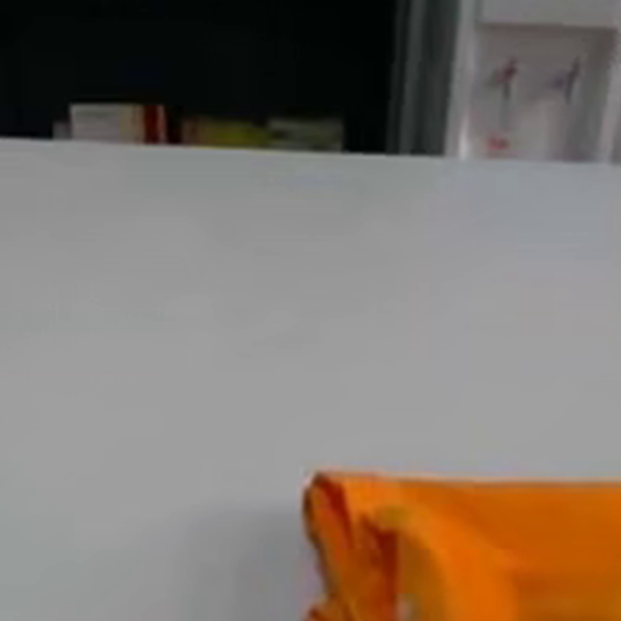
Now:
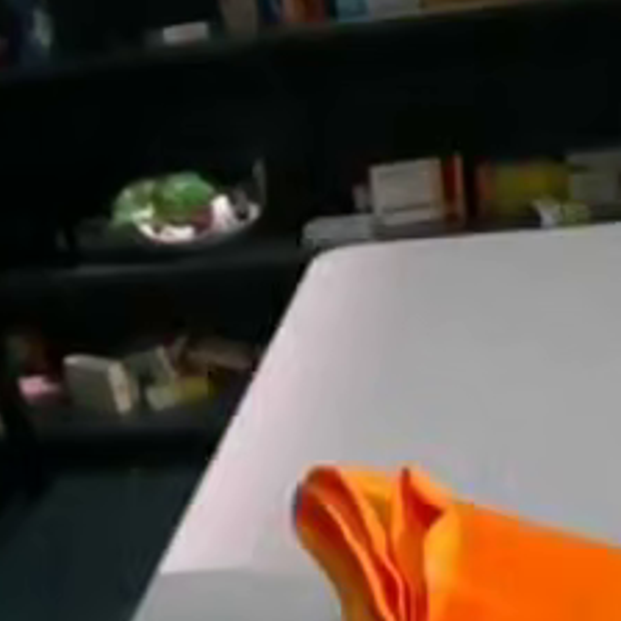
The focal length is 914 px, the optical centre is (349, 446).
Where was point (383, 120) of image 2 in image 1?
[89, 60]
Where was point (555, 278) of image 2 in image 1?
[108, 183]
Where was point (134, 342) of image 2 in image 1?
out of view
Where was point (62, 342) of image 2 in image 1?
out of view
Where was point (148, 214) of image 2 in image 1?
out of view
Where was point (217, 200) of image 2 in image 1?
out of view
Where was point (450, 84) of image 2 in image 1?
[159, 34]
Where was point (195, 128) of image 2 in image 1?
out of view
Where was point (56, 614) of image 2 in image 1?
out of view
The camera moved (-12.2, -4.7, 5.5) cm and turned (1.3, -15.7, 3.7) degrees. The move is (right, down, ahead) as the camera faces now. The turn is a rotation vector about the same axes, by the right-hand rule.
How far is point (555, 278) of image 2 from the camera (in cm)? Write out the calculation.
In image 1: (108, 183)
Lens distortion: small
With the camera's turn undone = (108, 183) rotated by (-1.3, 15.7, -3.7) degrees = (349, 222)
Parallax in x = 349 - 555 = -206 px
Pixels from centre = 349 - 349 = 0 px
Depth = (focal length * move right - pixels from centre * move ahead) / parallax = (914 * (-12.2) - 0 * 5.5) / (-206) = (-11150.8 - 0) / (-206) = -11150.8 / (-206) = 54.1 cm
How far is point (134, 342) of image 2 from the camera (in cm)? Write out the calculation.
In image 1: out of view, so can't triangulate
Depth ≈ 205.9 cm
